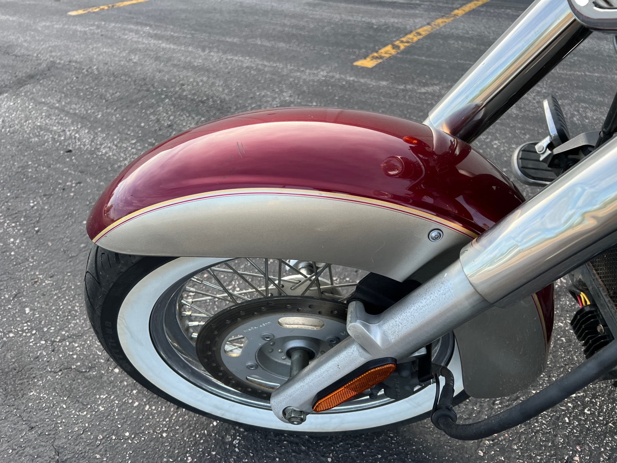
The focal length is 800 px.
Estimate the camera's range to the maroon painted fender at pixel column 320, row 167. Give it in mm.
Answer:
1194 mm
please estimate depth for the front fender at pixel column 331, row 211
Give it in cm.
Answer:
118 cm
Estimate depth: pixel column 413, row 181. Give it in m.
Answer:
1.19 m
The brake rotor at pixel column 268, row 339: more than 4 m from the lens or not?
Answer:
No
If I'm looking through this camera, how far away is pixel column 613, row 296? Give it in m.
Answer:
1.46 m
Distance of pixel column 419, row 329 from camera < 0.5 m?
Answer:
No
